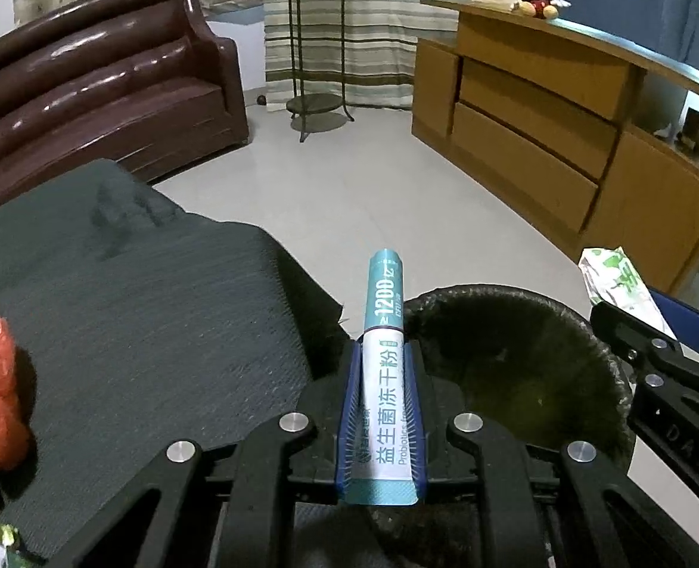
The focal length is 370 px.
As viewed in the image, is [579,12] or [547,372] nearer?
[547,372]

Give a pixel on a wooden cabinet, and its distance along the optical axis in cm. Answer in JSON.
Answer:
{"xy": [561, 139], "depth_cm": 85.7}

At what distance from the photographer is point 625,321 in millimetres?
123

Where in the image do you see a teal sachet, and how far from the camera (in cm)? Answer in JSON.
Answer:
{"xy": [382, 365], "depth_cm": 10.9}

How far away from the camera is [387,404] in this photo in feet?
0.330

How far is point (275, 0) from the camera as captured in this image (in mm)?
1518

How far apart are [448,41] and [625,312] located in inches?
58.82

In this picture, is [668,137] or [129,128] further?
[129,128]

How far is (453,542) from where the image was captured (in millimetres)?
191

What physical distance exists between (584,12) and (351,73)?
119.7 cm

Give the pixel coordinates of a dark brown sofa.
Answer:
[79,86]

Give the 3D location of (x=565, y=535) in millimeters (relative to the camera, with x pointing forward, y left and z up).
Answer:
(50, -40, -50)

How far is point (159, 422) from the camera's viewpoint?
0.466ft

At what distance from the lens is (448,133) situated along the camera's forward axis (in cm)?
135.0

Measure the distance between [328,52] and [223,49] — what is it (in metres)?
0.602

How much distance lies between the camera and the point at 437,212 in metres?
1.213

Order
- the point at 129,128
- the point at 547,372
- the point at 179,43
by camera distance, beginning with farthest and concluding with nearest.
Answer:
the point at 179,43
the point at 129,128
the point at 547,372

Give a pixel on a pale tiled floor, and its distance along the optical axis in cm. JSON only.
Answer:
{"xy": [358, 188], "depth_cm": 133.6}

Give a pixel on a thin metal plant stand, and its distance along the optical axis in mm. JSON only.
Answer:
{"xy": [314, 104], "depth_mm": 1647}

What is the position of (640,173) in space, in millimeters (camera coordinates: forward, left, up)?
(651, -696, 260)

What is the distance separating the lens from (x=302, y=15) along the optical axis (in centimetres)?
150.9

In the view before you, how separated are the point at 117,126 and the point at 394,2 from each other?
140.4cm
